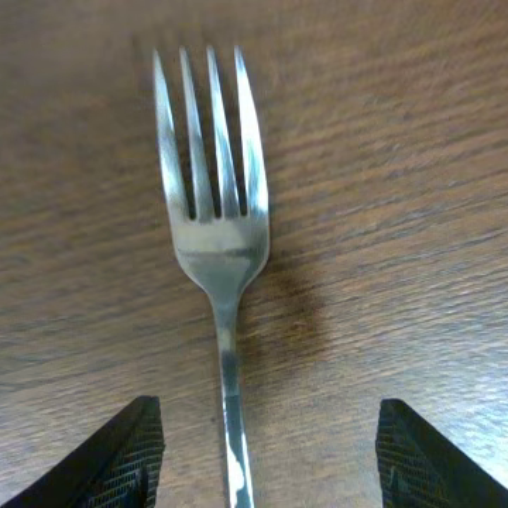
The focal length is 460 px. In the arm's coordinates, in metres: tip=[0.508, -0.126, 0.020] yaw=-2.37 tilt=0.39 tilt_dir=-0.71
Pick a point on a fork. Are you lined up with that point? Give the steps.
Fork: at (219, 240)
Where the gripper would land: (267, 380)
Gap right in the picture ≈ -0.013 m
Gap up in the picture ≈ 0.037 m
Picture right, in the arm's axes = (cos(yaw), sin(yaw)) = (cos(-2.37), sin(-2.37)) = (-0.717, -0.697)
Picture up, in the arm's axes = (-sin(yaw), cos(yaw)) = (0.697, -0.717)
Move = gap right · picture right + gap up · picture up = -0.013 · (-0.717, -0.697) + 0.037 · (0.697, -0.717) = (0.035, -0.017) m
Target = tip + move = (0.508, -0.126) + (0.035, -0.017) = (0.543, -0.143) m
Length of the move = √(0.035² + (-0.017)²) = 0.039 m
Lined up (within 0.02 m)? 0.039 ≥ 0.02, so no
